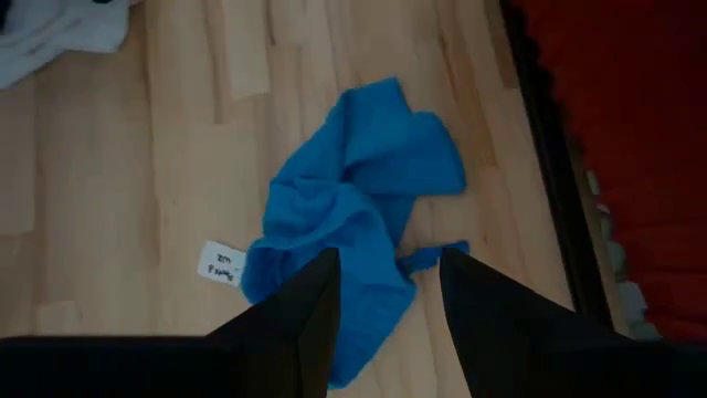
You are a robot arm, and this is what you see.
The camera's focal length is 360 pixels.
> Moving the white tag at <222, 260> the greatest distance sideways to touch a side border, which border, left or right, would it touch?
right
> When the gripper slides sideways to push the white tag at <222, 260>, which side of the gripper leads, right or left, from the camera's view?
left
